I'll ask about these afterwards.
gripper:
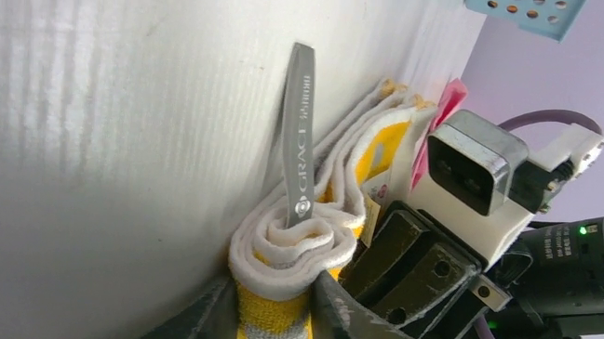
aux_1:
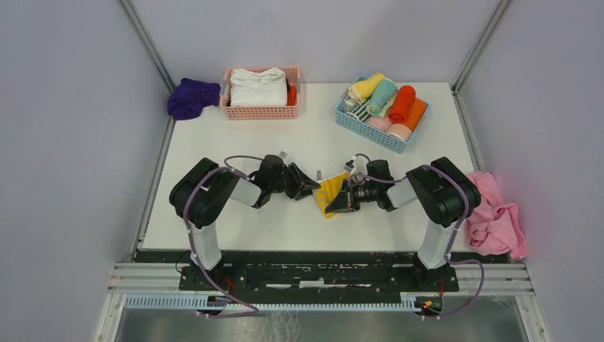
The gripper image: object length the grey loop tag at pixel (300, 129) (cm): 5.6
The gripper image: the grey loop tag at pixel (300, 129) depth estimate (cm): 13.1
